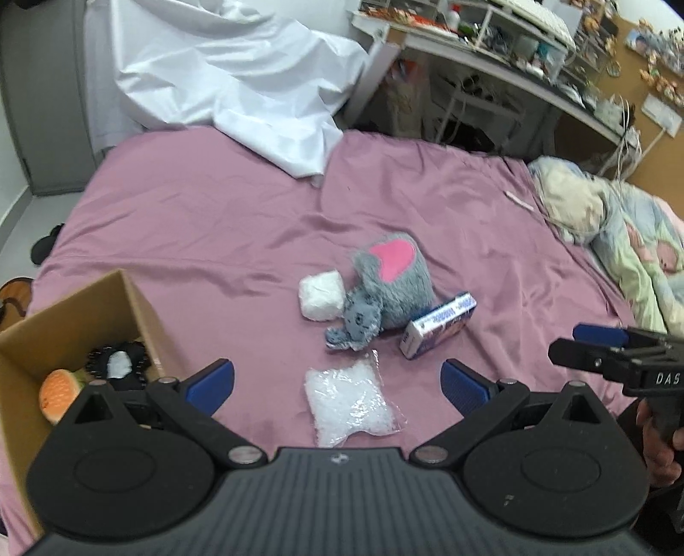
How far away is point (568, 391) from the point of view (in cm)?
7.4

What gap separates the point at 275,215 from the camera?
0.39 m

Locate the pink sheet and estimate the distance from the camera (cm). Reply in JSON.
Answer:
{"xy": [193, 223], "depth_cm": 36.4}

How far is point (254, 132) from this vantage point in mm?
477

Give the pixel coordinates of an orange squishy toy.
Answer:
(60, 394)

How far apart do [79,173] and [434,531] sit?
151.2 cm

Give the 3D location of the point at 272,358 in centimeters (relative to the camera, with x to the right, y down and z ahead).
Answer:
(-6.0, 6.6, 28.1)

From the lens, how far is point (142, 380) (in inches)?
8.98

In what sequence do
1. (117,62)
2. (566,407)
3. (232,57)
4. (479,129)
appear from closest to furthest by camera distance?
(566,407)
(117,62)
(232,57)
(479,129)

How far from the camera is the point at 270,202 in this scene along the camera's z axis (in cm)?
40.8

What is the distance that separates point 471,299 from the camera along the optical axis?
28.7 cm

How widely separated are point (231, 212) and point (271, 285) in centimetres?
12.9

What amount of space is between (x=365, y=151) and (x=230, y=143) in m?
0.23

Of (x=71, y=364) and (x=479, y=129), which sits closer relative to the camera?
(x=71, y=364)

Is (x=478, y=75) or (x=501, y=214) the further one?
(x=478, y=75)

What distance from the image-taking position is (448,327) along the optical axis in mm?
278

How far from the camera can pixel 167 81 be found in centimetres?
46.0

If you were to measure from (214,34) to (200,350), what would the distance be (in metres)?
0.73

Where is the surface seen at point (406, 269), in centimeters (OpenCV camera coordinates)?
(6.0, -1.4, 27.6)
